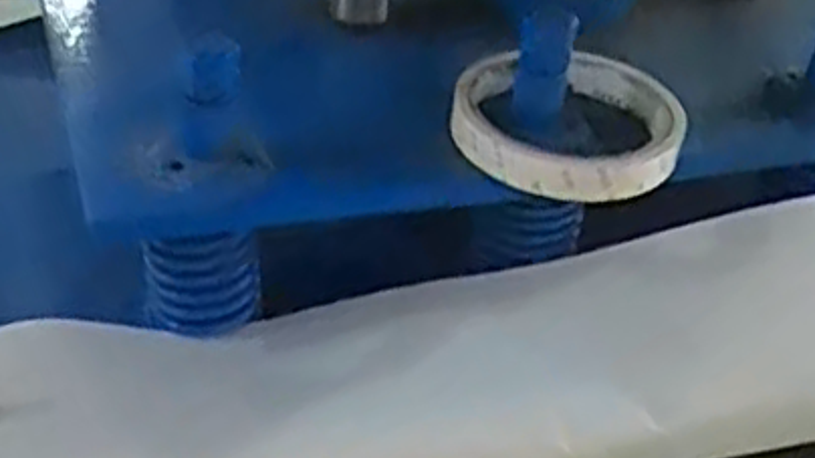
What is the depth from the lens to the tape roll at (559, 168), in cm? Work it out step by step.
Opposite edges: (452, 99), (682, 146)
True size across the view ≈ 9.5 cm
Apparent size = √((682 − 452)² + (146 − 99)²) = 235 px
Focal length ≈ 1180 px
Depth = focal length × true size ÷ apparent size = 1180 × 9.5 ÷ 235 = 47.7 cm
